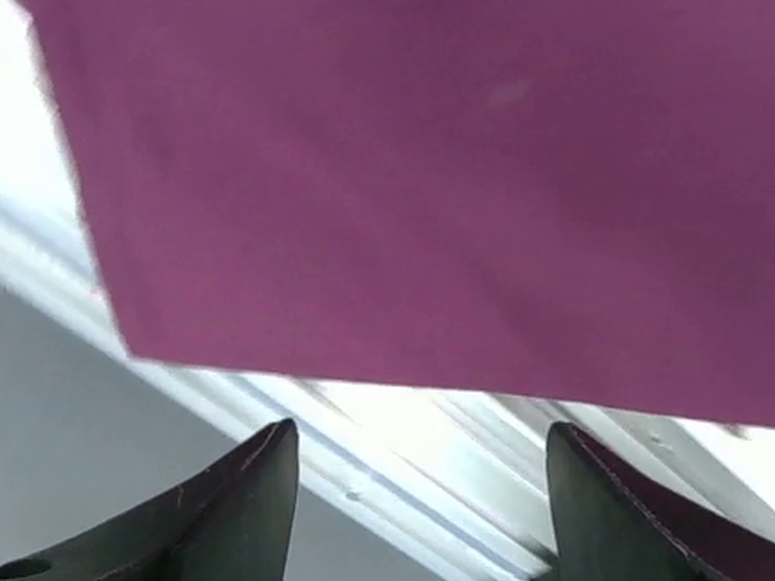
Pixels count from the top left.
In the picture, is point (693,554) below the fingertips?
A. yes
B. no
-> A. yes
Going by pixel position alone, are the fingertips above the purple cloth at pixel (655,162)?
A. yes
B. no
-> B. no
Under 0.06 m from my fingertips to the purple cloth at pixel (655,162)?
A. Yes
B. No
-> B. No
